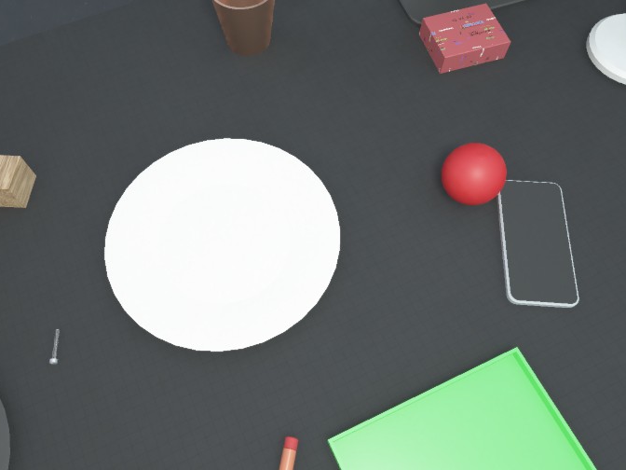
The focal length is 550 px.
### Estimate the distance between the camera and the ball at (473,173). Measure in mm. Format: JSON
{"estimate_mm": 565}

### What is the direct line distance between the ball at (473,173) and the cube at (3,181)? Measure in mm. Format: JSON
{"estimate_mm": 497}

### I'd like the distance from the camera to the cube at (3,181). Measure in mm. Format: JSON
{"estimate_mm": 574}

### Can you measure the plate at (222,244) to the phone at (536,245)? Measure in mm. Format: JSON
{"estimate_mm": 334}

